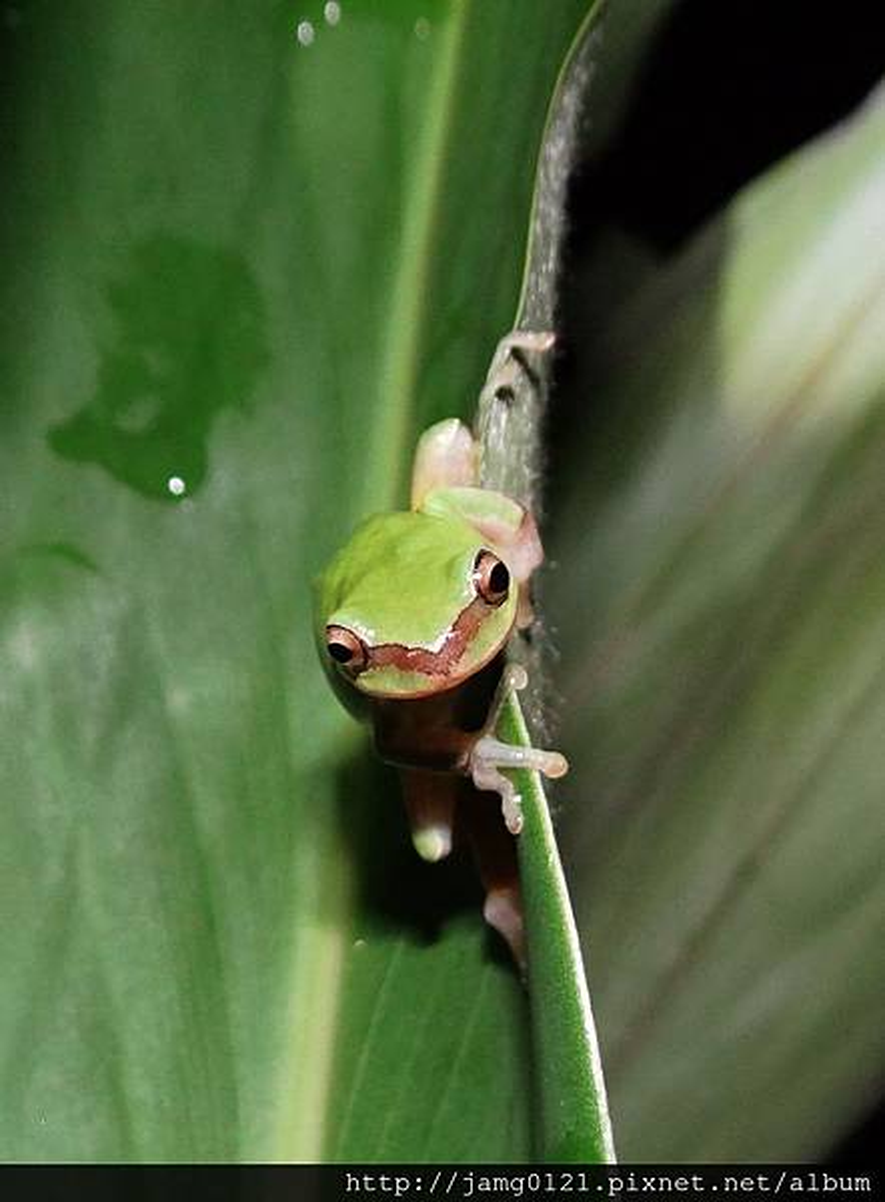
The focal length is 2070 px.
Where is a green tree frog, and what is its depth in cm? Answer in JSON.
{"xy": [441, 654], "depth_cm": 12.3}
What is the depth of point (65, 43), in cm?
10.5
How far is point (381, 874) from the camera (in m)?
0.12
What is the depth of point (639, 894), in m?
0.13
